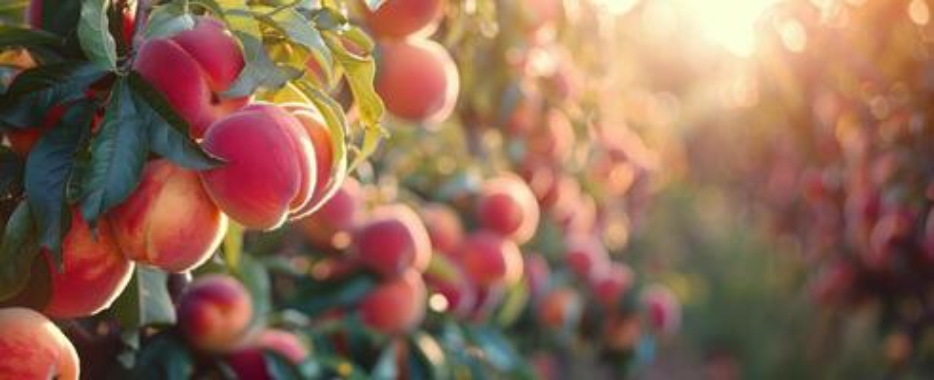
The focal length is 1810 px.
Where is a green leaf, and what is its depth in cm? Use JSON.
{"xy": [56, 173], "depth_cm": 99.5}
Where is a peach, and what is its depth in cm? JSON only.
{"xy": [259, 166], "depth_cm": 103.5}
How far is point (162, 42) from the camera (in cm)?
103.0
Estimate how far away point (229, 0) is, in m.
1.06
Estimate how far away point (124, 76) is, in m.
1.01
